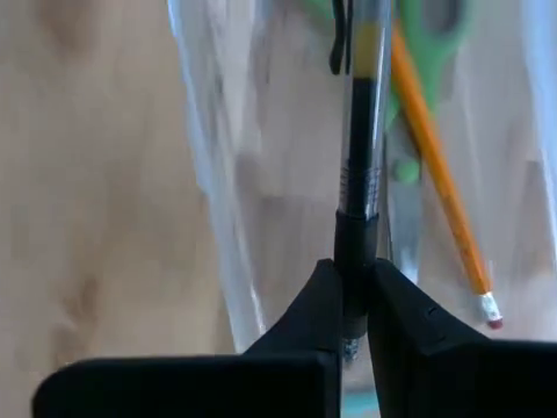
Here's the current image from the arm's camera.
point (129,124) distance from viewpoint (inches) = 5.6
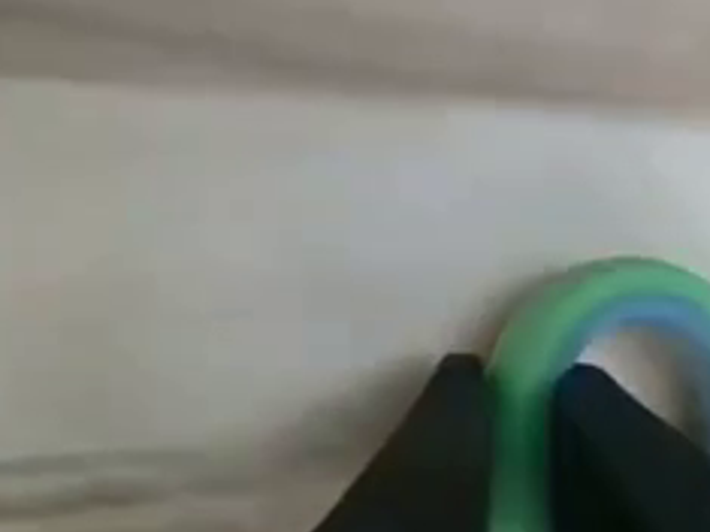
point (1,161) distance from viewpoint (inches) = 3.4
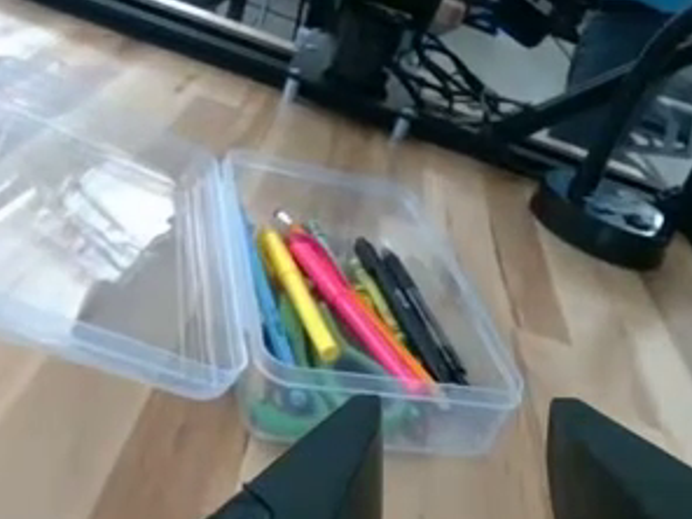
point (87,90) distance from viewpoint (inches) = 22.1
